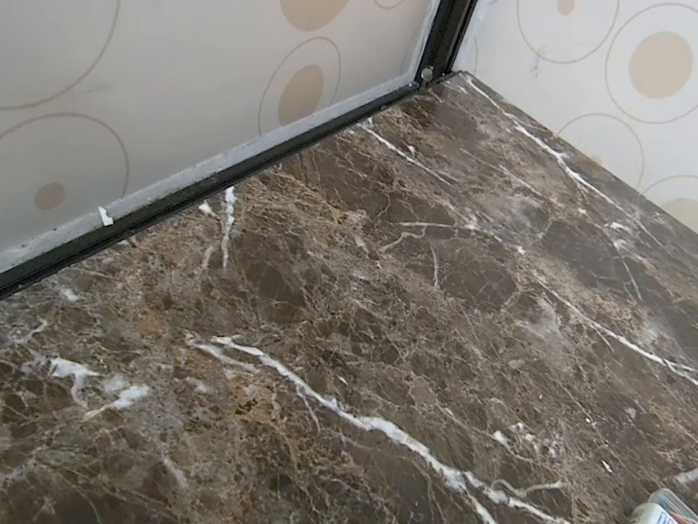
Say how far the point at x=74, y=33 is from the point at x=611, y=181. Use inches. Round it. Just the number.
18
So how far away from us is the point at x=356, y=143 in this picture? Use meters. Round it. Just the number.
0.44
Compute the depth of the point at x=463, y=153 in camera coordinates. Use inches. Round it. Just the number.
19
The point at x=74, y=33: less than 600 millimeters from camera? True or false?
true
